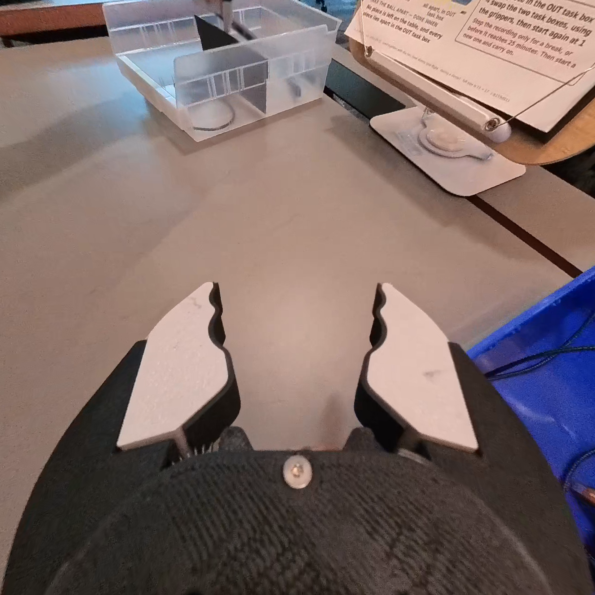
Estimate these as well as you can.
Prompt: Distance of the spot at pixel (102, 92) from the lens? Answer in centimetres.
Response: roughly 43 cm

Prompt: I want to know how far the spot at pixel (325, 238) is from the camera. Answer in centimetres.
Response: roughly 30 cm

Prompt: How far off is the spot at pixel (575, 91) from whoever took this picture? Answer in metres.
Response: roughly 0.22 m

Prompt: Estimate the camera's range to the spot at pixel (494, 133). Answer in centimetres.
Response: roughly 26 cm

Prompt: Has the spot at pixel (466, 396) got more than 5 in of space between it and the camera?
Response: no

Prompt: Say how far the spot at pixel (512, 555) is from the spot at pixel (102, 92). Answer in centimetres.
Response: roughly 67 cm

